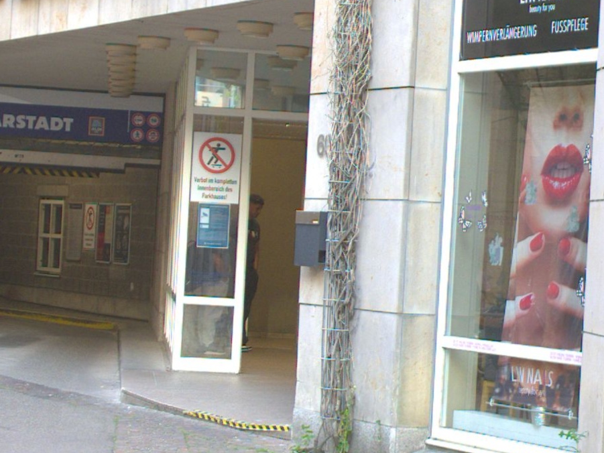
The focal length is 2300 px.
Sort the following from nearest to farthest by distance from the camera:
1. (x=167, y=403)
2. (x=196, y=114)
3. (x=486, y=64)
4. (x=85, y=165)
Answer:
(x=486, y=64) < (x=167, y=403) < (x=196, y=114) < (x=85, y=165)

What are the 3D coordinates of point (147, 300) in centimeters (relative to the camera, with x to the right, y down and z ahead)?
(-221, 105, 3303)

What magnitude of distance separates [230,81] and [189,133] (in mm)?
5125

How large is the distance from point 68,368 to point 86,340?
201 inches

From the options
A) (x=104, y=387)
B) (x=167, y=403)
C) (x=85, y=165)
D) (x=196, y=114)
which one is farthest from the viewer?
(x=85, y=165)

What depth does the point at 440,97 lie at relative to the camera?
15204 millimetres

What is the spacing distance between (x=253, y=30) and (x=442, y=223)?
4604mm

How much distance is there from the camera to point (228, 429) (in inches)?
678

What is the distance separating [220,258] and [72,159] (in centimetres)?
510

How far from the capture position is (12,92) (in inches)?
1163

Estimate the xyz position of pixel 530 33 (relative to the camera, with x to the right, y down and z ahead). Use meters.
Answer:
(1.45, -1.22, 14.60)

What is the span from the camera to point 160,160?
29.9 metres

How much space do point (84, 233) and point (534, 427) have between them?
21.5 meters

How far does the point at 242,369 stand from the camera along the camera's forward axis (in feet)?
72.1

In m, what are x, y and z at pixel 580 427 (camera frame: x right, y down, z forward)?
(1.73, 1.25, 14.24)

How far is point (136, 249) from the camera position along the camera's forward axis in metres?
33.6

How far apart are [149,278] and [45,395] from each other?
1317cm

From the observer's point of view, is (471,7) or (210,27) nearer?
(471,7)

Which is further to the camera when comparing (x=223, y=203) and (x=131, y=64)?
(x=131, y=64)

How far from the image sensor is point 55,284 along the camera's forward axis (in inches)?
1441

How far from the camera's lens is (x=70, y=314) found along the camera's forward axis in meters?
34.5

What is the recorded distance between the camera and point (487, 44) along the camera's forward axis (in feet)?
49.2

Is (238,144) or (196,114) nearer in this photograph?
(238,144)
